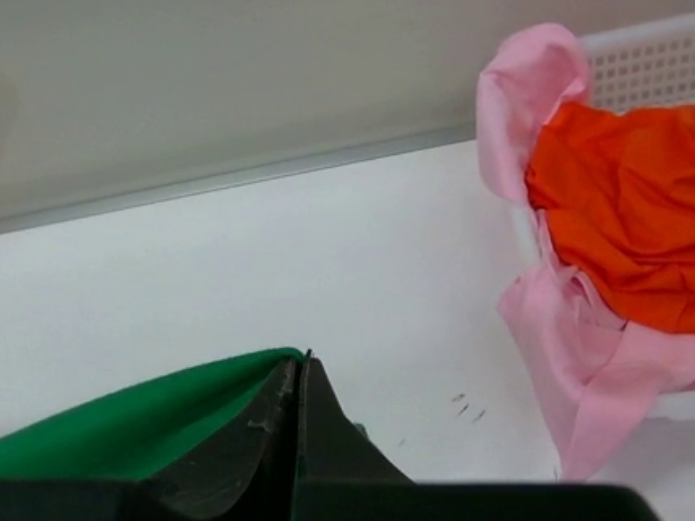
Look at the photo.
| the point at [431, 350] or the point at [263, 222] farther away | The point at [263, 222]. |
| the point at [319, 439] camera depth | 95 mm. |
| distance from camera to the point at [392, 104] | 687 mm. |
